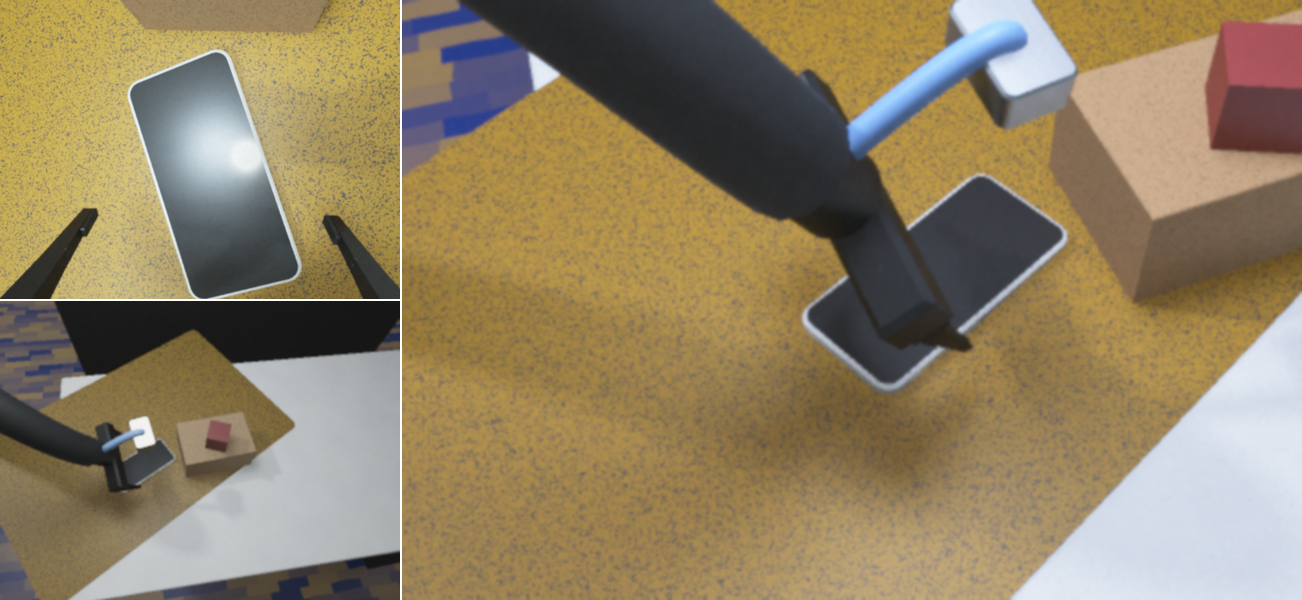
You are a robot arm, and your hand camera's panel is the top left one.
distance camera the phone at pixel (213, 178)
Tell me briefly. Around 16.2 cm.
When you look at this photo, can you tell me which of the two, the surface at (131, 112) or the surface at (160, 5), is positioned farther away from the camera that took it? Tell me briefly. Probably the surface at (131, 112).
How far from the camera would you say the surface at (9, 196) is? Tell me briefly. 20.0 cm from the camera.
